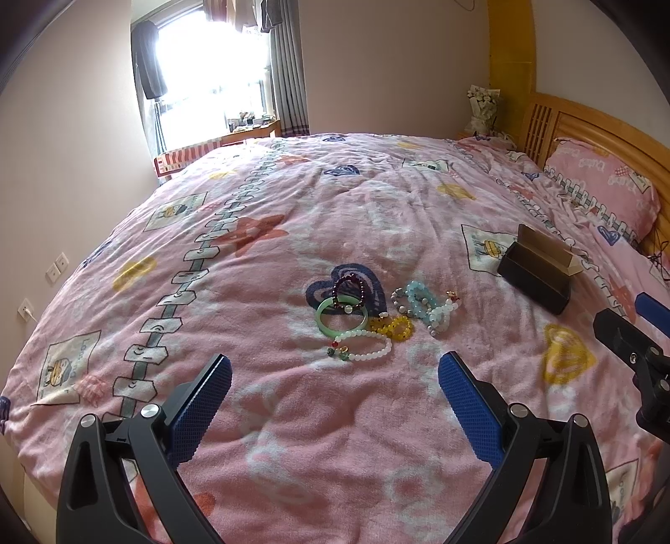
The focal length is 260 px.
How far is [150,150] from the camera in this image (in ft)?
6.662

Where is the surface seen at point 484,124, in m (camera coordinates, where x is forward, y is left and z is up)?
(1.364, -1.110, 1.203)

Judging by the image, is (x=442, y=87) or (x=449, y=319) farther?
(x=442, y=87)

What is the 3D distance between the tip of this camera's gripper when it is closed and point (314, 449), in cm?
16.8

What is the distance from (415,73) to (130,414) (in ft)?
7.513

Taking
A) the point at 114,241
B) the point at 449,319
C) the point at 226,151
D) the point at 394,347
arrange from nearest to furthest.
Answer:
1. the point at 394,347
2. the point at 449,319
3. the point at 114,241
4. the point at 226,151

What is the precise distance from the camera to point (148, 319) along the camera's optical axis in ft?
1.173

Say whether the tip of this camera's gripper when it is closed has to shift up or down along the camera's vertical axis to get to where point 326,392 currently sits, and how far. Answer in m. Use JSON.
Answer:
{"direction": "down", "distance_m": 0.086}

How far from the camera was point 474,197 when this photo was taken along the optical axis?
656 millimetres

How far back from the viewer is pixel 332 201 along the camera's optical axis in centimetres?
63.3

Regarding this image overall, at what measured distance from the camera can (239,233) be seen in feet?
1.729

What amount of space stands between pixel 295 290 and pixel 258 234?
192 mm

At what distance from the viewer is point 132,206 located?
1444 millimetres

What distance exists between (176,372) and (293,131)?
8.306 feet

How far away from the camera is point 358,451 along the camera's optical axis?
230mm

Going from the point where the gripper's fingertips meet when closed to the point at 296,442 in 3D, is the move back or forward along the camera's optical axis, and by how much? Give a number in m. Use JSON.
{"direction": "forward", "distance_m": 0.108}

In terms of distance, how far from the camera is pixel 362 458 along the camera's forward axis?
0.223 m

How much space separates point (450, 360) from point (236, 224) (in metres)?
0.558

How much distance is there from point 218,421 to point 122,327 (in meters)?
0.274

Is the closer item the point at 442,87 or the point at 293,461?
the point at 293,461

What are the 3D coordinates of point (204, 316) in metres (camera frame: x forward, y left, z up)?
(0.366, 0.203, -0.045)

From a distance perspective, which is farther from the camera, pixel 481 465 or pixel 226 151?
pixel 226 151

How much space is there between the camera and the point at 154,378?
0.911ft

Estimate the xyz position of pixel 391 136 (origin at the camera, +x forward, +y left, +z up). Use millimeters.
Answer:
(1233, -322, 849)

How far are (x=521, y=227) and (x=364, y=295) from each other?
1.362ft

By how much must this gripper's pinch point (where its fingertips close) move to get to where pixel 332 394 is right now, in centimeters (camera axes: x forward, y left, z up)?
(14.9, 0.1, -8.8)

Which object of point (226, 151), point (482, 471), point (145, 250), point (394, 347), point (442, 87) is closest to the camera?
point (482, 471)
